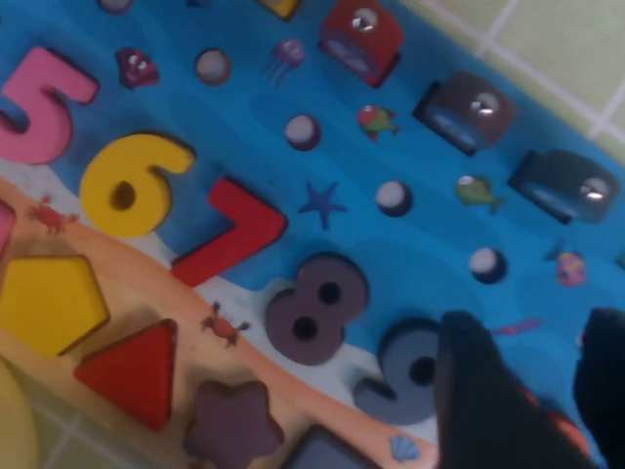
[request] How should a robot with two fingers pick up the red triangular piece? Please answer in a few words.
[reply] Grip it gently by opposing edges.
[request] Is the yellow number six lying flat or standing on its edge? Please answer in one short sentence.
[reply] The yellow number six is lying flat.
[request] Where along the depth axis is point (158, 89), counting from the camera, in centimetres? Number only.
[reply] 20.5
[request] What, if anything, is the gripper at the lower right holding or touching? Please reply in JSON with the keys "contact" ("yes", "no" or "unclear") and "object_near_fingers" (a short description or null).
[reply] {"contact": "unclear", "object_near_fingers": "reddish object partly hidden between the dark fingers"}
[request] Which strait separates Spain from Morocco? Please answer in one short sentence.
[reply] The Strait of Gibraltar separates Spain from Morocco.
